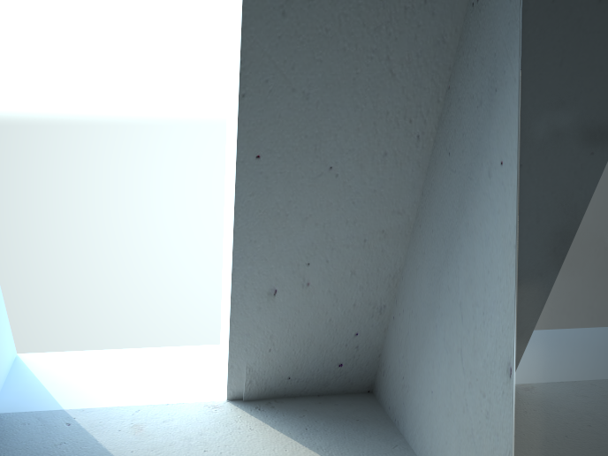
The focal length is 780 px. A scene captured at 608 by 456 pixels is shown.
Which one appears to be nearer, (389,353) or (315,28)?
(315,28)

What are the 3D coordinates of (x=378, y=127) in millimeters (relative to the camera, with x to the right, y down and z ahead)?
(162, -218, 1694)

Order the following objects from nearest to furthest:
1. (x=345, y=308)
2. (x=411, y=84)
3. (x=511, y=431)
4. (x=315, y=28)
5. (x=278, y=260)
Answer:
(x=511, y=431) → (x=315, y=28) → (x=411, y=84) → (x=278, y=260) → (x=345, y=308)

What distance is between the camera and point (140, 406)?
228cm

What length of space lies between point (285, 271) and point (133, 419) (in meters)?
0.63

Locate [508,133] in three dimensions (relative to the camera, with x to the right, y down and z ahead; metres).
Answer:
(0.35, -0.16, 1.34)

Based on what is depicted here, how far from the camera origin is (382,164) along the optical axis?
5.81 feet

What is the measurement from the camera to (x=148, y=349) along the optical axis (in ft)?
8.65

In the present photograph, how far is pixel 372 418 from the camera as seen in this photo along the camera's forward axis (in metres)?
2.19

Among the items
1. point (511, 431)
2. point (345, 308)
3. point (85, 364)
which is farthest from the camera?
point (85, 364)

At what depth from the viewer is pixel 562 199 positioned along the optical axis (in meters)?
1.16

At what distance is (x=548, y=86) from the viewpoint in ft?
3.90

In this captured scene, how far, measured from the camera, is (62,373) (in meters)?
2.47

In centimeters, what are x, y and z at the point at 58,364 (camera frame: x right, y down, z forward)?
(-78, 43, 252)

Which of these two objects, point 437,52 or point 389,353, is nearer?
point 437,52

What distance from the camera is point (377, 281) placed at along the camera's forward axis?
6.72 ft

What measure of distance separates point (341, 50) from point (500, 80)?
1.11ft

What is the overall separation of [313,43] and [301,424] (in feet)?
3.57

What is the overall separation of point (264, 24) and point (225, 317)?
1.04 metres

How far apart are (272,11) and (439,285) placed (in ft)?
2.29

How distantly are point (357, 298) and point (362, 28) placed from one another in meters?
0.81

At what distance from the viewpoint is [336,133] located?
1.69 meters

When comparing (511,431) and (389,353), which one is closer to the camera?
(511,431)
